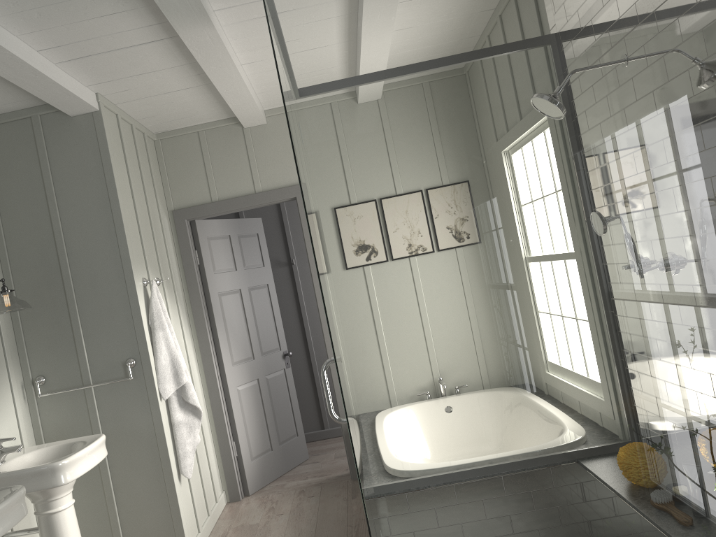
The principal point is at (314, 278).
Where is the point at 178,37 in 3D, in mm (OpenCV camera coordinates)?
(-667, -1183, 3036)

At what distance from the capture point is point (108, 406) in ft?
11.7

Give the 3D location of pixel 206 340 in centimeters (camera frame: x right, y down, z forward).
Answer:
(-80, 46, 456)

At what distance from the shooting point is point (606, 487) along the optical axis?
1.61 meters

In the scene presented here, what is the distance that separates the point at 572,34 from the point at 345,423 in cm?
131

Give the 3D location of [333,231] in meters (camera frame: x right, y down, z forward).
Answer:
(0.05, -0.12, 1.64)

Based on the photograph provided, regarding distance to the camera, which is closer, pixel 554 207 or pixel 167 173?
pixel 554 207

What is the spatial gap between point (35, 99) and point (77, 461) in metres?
2.00

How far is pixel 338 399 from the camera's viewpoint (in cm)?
450

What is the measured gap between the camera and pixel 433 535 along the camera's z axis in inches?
64.3

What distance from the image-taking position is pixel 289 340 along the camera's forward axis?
19.2 feet

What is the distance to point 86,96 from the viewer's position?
11.2 ft

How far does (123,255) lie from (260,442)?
1998mm

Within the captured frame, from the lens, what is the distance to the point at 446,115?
1626mm

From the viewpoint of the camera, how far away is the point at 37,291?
3597 mm

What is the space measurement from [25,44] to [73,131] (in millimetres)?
824

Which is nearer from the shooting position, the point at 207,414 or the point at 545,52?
the point at 545,52

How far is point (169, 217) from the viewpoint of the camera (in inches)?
180

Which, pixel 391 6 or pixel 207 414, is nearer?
pixel 391 6

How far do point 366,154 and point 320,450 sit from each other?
14.0 feet

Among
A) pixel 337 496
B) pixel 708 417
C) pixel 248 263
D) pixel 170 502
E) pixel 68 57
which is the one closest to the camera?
pixel 708 417

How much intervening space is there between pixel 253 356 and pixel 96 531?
69.2 inches

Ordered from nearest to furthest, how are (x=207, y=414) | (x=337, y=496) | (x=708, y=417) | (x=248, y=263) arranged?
(x=708, y=417)
(x=337, y=496)
(x=207, y=414)
(x=248, y=263)
